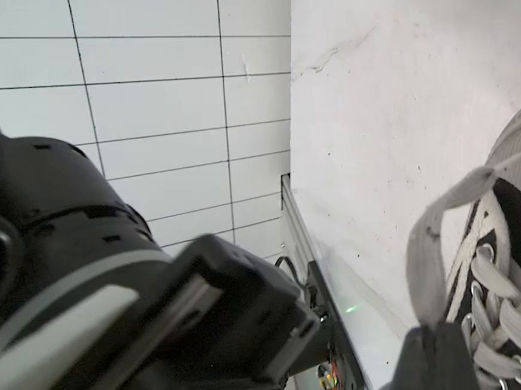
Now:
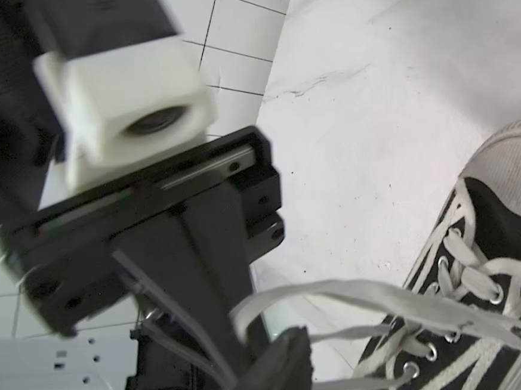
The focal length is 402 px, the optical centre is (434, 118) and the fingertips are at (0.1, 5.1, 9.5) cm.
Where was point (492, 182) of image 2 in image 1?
out of view
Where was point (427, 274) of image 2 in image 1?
[460, 302]
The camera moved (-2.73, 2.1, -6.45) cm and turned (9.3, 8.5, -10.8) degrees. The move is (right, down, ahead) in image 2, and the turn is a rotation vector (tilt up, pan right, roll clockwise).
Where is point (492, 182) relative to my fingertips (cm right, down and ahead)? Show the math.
Match in image 1: out of view, so can't triangulate
Depth by eye ≈ 22.0 cm
Right of the camera ≈ 3.2 cm
Down from the camera ≈ 3.3 cm
From the fingertips = (right, down, depth) − fingertips = (3.2, 3.3, 22.0) − (0.1, 5.1, 9.5) = (3.1, -1.8, 12.5) cm
Would closing now pinch that exact spot? no
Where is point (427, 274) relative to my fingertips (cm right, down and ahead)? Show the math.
Match in image 1: (460, 302)
Lens distortion: small
Corrected for the turn = (460, 302) rotated by (-9.3, -8.5, 10.8) degrees = (355, 386)
Disparity in y = 386 − 274 = 112 px
Pixels from centre = 386 − 118 = 268 px
Depth = (focal length × move down − pixels from centre × move ahead) / disparity = (402 × 2.1 − 268 × (-6.45)) / 112 = (844.2 − (-1728.6)) / 112 = 2572.8 / 112 = 23.0 cm
Right of the camera ≈ -0.4 cm
Down from the camera ≈ 8.3 cm
From the fingertips = (right, down, depth) − fingertips = (-0.4, 8.3, 23.0) − (0.1, 5.1, 9.5) = (-0.5, 3.2, 13.5) cm
Would closing now pinch that exact spot? no
